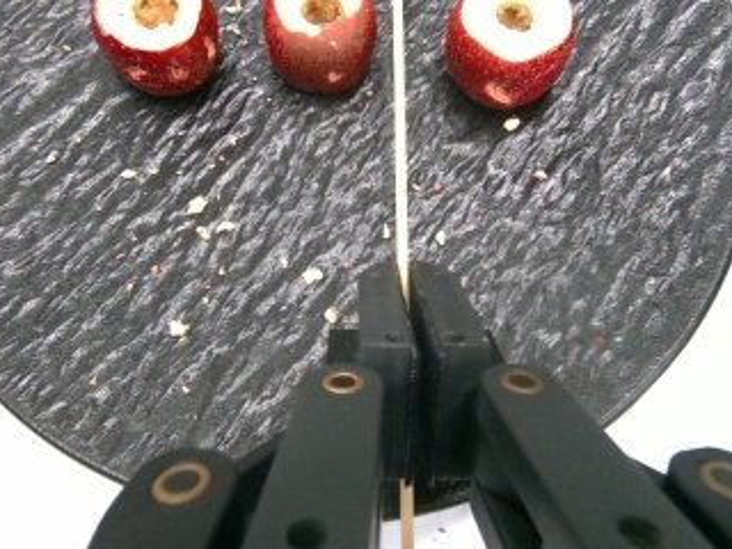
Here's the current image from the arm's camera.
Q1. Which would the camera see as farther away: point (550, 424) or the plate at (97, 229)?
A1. The plate at (97, 229)

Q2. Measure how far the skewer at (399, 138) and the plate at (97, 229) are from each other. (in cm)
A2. 8.0 cm

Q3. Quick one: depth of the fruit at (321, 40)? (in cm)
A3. 11.9 cm

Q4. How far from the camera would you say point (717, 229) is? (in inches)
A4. 4.5 in

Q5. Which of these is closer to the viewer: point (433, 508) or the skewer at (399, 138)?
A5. Point (433, 508)

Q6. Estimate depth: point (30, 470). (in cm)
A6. 11.8 cm

